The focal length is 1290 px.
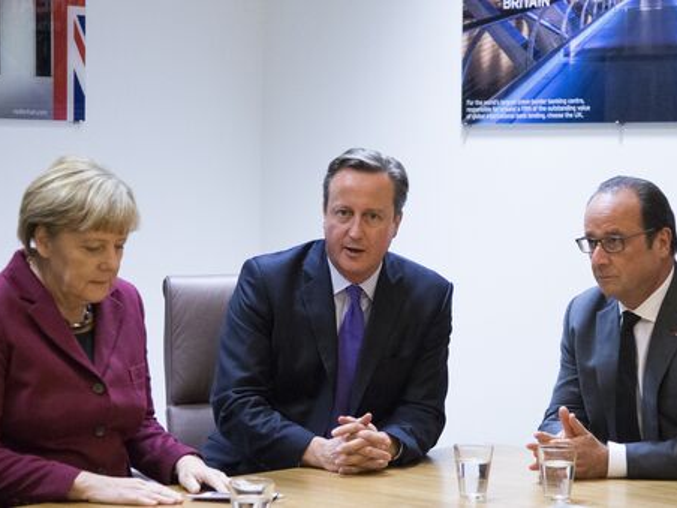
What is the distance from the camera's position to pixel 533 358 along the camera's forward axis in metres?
4.99

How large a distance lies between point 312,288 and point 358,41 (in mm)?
2341

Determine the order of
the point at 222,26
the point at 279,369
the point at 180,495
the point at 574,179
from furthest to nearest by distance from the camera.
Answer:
the point at 222,26 > the point at 574,179 > the point at 279,369 > the point at 180,495

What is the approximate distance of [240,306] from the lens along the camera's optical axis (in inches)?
139

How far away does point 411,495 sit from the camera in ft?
9.12

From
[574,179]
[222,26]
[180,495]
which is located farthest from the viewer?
[222,26]

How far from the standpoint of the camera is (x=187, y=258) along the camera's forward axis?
225 inches

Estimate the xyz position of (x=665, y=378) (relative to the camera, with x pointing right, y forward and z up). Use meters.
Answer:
(0.83, 3.25, -0.31)

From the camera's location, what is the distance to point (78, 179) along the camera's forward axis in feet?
9.64

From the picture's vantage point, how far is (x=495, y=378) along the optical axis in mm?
5141

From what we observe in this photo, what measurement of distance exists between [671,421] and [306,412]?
0.96m

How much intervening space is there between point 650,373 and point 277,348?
0.98 meters

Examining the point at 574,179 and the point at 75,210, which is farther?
the point at 574,179

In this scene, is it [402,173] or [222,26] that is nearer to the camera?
[402,173]

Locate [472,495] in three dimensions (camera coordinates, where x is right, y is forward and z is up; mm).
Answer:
(284, 2731, -510)

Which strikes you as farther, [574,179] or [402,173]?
[574,179]

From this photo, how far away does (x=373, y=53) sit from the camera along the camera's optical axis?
219 inches

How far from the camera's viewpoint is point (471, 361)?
523 centimetres

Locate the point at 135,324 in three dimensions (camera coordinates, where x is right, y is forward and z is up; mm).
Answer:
(-503, 3204, -175)

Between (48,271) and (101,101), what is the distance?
8.02 ft

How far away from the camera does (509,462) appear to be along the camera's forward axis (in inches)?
124

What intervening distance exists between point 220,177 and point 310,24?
2.62ft

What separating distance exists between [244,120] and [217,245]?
1.95 ft
